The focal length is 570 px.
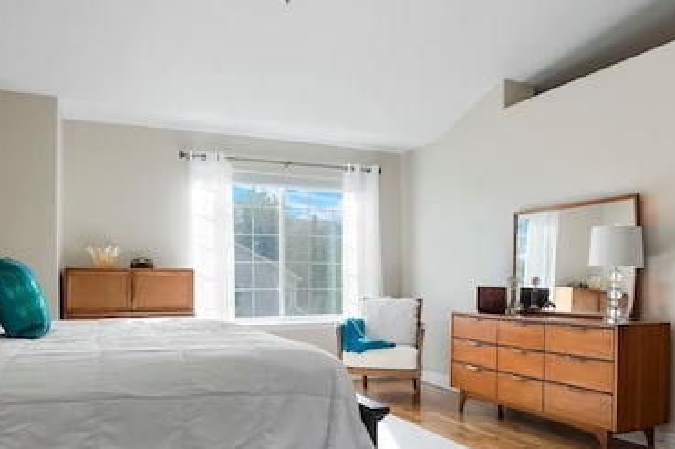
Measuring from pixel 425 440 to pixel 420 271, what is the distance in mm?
2713

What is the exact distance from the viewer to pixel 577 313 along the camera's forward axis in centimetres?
407

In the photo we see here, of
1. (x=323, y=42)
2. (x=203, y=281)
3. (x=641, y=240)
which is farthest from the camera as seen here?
(x=203, y=281)

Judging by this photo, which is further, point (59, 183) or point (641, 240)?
point (59, 183)

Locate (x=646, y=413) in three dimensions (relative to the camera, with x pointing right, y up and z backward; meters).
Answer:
(1.85, -1.13, -3.36)

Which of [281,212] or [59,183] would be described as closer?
[59,183]

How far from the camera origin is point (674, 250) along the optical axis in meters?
3.56

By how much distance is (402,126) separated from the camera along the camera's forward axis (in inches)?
222

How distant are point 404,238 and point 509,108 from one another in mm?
2012

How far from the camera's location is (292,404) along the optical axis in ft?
6.08

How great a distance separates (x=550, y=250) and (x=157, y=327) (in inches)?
118

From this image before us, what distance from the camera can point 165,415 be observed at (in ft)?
5.56

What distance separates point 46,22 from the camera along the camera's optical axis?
3.80 metres

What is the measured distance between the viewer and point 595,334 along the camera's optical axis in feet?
11.2

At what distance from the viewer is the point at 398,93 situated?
503 cm

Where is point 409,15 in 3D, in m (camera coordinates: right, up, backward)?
(0.50, 1.43, -4.05)

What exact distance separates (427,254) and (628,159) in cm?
247

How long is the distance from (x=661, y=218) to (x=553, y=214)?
835 millimetres

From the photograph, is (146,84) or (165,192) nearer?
(146,84)

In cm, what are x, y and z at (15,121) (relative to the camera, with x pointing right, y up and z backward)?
(-250, 79, -451)

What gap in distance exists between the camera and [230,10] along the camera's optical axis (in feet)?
12.7

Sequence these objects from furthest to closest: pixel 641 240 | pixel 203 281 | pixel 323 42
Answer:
pixel 203 281, pixel 323 42, pixel 641 240

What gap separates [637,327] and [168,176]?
4.09 m
